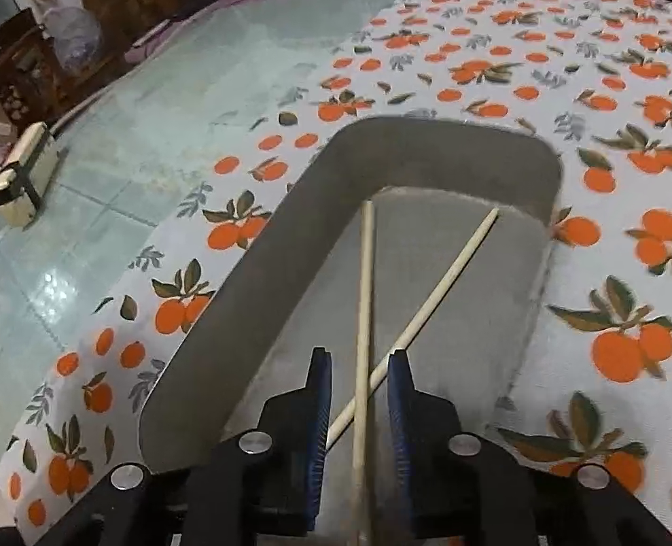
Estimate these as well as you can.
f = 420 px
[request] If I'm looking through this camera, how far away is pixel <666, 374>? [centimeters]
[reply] 14.2 cm
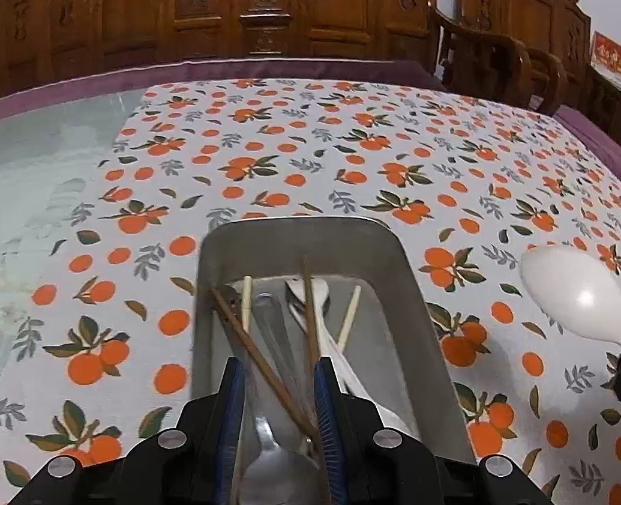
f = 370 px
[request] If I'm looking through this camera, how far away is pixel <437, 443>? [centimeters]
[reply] 17.0 cm
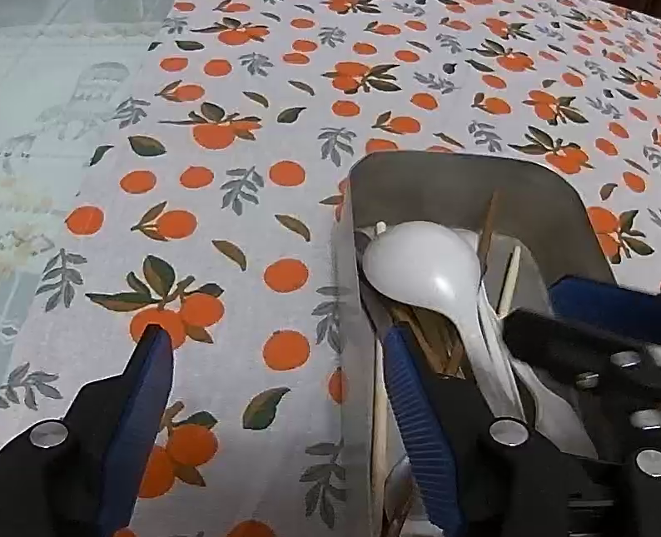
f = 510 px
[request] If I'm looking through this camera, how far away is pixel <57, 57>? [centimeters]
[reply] 36.8 cm
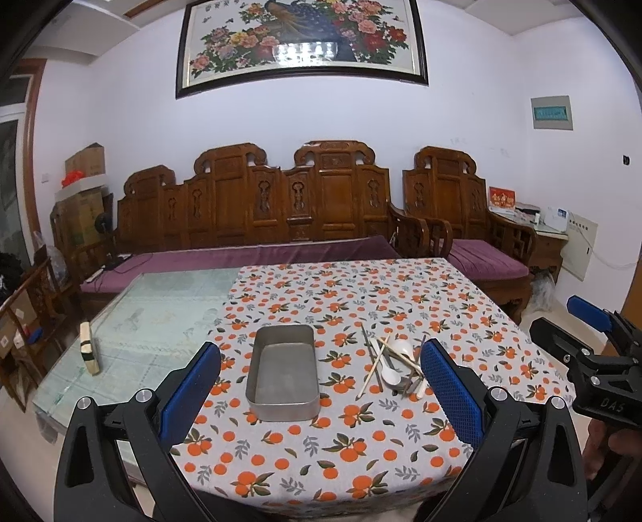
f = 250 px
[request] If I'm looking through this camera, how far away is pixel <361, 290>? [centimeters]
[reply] 75.9 cm
